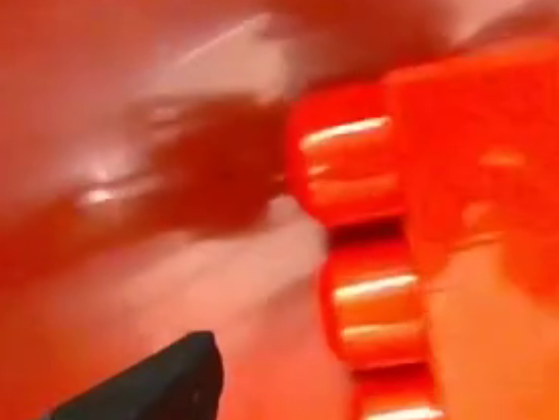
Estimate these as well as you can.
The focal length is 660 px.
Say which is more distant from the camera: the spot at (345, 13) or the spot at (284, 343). the spot at (284, 343)
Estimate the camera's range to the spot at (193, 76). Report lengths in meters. 0.142 meters
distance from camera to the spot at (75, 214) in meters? 0.154 meters
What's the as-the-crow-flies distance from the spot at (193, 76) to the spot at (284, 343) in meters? 0.065 meters
